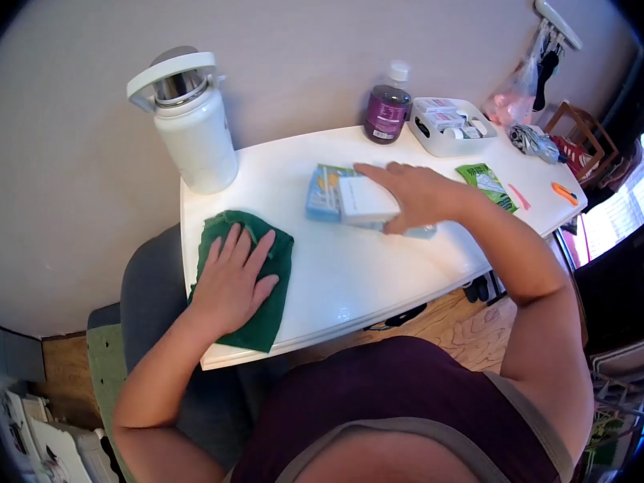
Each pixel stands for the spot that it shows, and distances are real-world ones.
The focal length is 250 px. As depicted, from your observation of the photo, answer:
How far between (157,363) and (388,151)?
0.511 metres

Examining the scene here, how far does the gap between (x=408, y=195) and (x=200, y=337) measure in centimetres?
30.7

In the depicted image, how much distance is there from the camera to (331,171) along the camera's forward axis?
1.240ft

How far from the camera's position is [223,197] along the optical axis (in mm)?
387

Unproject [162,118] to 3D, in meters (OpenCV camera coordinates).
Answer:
(-0.202, -0.157, 0.238)

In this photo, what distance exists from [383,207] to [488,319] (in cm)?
169.1

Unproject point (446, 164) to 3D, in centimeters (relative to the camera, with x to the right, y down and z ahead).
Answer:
(26.1, -16.3, 45.6)

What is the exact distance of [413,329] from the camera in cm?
139.3

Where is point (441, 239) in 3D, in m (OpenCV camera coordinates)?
(0.201, -0.003, 0.385)

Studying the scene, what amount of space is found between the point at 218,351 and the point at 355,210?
259 millimetres

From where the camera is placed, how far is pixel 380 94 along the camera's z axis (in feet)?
1.202

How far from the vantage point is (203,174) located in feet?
1.148

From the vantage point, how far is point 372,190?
32.7cm

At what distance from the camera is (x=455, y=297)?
61.01 inches

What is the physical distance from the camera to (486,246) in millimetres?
266

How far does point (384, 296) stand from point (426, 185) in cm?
16.0

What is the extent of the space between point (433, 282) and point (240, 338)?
0.289 meters

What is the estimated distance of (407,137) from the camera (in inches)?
18.80
